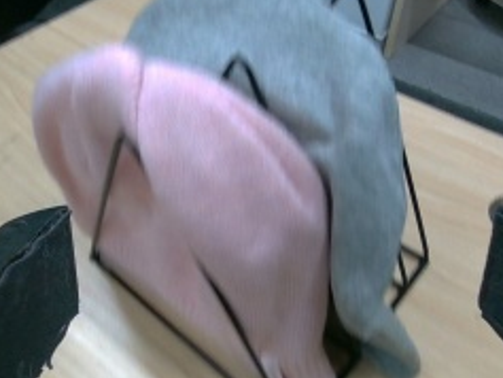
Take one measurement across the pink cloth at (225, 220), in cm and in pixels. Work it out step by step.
True size ≈ 15.4 cm
Edges: (45, 76), (325, 300)
Size in pixels = sqrt((325 - 45)^2 + (300 - 76)^2) = 359 px
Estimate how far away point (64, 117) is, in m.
0.192
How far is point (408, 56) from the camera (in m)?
1.509
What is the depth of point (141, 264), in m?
0.270
